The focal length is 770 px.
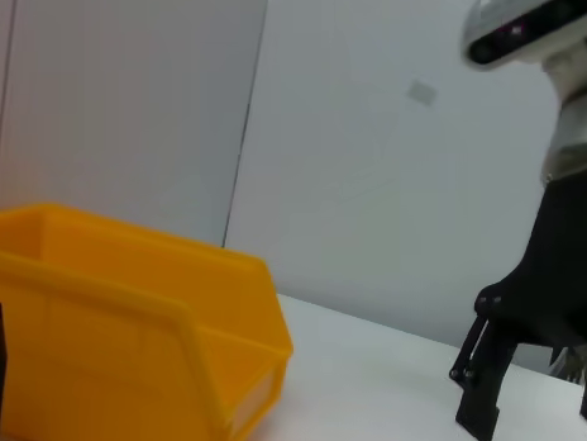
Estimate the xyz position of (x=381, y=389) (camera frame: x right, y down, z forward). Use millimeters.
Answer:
(78, 150, 683)

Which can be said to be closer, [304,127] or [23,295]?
[23,295]

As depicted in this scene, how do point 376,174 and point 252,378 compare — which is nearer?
point 252,378

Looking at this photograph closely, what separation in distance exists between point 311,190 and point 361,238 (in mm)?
81

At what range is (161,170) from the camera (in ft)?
2.488

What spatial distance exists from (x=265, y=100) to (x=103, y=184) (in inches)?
11.27

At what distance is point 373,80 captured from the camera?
0.867 m

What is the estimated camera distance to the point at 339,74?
876 mm

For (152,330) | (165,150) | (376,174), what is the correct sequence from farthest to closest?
(376,174), (165,150), (152,330)

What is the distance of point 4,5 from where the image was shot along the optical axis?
1.690 feet

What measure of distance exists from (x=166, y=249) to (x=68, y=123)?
0.426 ft

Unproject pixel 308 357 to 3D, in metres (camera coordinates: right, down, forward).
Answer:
(0.014, 0.129, 0.723)

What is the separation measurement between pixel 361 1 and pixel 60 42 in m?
0.394

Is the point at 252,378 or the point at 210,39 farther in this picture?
the point at 210,39

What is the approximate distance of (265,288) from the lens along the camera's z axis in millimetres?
556

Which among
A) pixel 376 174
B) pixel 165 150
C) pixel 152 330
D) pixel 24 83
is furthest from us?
pixel 376 174

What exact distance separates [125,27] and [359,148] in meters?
0.327

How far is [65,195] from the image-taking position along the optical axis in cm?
62.6

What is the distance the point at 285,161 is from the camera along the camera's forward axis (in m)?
0.905

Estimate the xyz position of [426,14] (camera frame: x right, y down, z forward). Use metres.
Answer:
(0.146, -0.225, 0.844)

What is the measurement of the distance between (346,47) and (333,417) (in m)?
0.438

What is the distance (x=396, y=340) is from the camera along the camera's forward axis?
32.27 inches

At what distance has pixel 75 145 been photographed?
2.038 ft
